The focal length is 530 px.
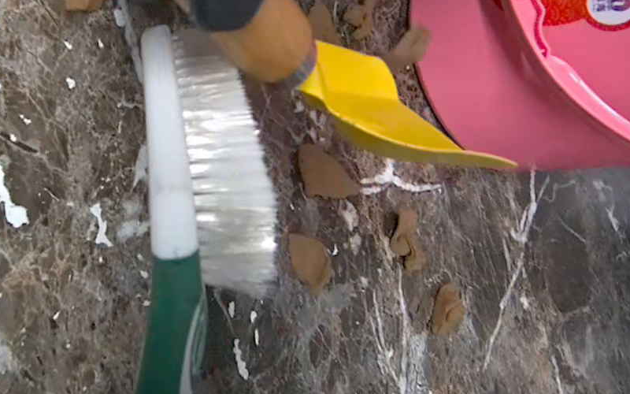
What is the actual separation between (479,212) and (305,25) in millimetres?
286

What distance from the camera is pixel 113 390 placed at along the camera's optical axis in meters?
0.22

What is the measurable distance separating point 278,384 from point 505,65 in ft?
0.66

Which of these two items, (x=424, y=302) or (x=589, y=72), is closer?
(x=589, y=72)

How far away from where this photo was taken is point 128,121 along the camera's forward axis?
23.2 centimetres

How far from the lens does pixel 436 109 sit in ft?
1.24

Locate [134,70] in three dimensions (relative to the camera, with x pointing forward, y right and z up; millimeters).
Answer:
(237, -84, 55)

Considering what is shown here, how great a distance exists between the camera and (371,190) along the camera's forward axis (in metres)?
0.34

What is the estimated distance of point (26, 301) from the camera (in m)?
0.19

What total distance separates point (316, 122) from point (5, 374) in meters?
0.20

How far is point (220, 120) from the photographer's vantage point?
135 mm

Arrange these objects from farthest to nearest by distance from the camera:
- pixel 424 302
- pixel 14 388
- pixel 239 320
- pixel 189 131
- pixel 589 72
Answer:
1. pixel 424 302
2. pixel 589 72
3. pixel 239 320
4. pixel 14 388
5. pixel 189 131

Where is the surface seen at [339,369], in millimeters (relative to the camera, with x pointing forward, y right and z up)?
(305, 8, -83)

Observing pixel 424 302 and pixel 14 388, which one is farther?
pixel 424 302

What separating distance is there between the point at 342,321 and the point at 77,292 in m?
0.15

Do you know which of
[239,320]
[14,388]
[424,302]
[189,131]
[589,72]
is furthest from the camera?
[424,302]

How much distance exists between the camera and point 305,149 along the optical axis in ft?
0.99

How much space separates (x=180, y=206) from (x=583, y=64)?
25.7 cm

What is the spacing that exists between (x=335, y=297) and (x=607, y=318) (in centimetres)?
27.1

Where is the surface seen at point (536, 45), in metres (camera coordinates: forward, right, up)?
(0.299, 0.101, 0.071)

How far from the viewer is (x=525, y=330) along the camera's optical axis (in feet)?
1.39

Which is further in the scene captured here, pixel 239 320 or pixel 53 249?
pixel 239 320

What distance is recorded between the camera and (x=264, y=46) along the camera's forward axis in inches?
5.29
